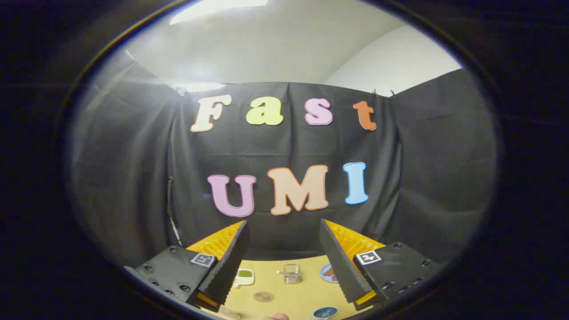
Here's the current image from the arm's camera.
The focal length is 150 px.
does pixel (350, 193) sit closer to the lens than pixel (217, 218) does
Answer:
No.
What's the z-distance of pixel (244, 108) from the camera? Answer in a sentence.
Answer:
I'd say 32.6 in.
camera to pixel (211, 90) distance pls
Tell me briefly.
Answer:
Estimated at 32.4 in.
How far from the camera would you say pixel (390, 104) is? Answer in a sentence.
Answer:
It's roughly 39.7 in from the lens.
